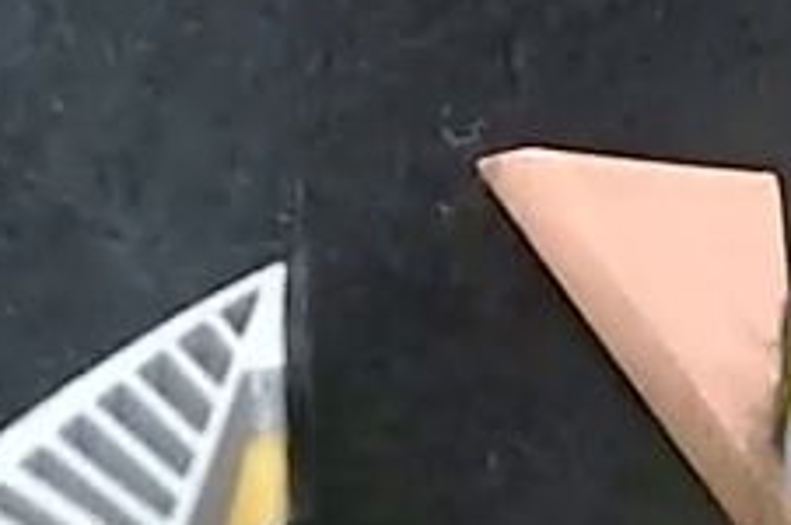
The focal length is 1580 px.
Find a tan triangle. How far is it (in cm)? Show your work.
Position in the image: (656, 288)
Edge pixels: (617, 366), (787, 243)
Apparent size = √((787 − 617)² + (366 − 243)²) = 210 px
Actual size ≈ 2.2 cm
Distance = focal length × actual size ÷ apparent size = 1580 × 2.2 ÷ 210 = 16.6 cm
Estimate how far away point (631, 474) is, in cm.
16.9
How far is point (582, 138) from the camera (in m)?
0.171
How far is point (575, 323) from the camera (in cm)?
17.0
